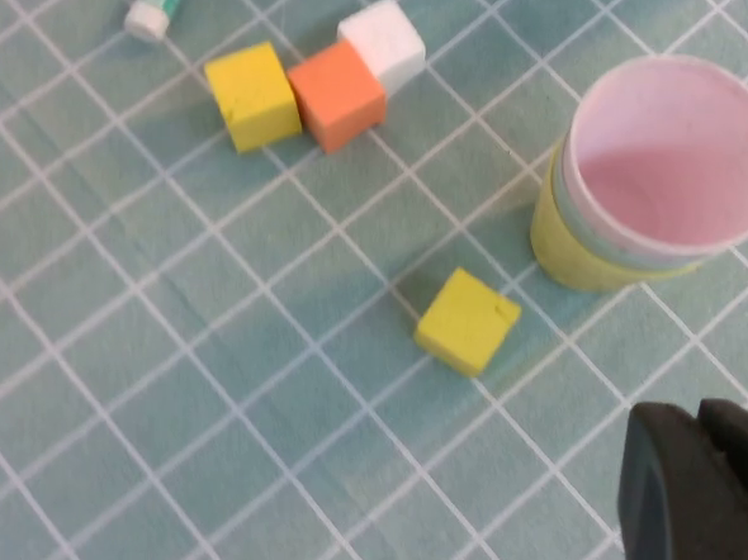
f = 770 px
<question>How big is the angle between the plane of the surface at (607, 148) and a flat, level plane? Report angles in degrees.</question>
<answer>88 deg</answer>
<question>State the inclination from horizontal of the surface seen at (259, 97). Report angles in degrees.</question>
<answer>1 deg</answer>
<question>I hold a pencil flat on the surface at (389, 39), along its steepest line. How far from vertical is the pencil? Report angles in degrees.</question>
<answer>86 deg</answer>
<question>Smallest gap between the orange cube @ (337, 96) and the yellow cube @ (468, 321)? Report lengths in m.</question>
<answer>0.089m</answer>
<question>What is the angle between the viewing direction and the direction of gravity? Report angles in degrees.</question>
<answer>14 deg</answer>
